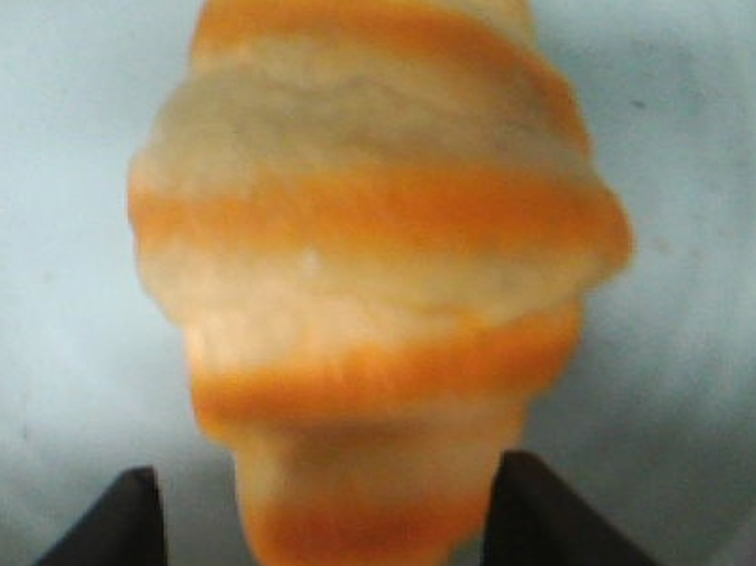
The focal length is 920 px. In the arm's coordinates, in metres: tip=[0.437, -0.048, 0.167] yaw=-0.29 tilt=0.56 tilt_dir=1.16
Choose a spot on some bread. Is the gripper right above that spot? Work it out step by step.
Bread: at (373, 243)
Going straight down, the gripper lands at: (331, 521)
Gap right in the picture ≈ 0.006 m
Gap up in the picture ≈ 0.037 m
Picture right, in the arm's axes = (cos(yaw), sin(yaw)) = (cos(-0.29), sin(-0.29)) = (0.958, -0.286)
Picture up, in the arm's axes = (-sin(yaw), cos(yaw)) = (0.286, 0.958)
Move = gap right · picture right + gap up · picture up = 0.006 · (0.958, -0.286) + 0.037 · (0.286, 0.958) = (0.016, 0.034) m
Target = tip + move = (0.437, -0.048) + (0.016, 0.034) = (0.453, -0.014) m
Distance to move = √(0.016² + 0.034²) = 0.038 m
Lined up (within 0.02 m)? 0.038 ≥ 0.02, so no
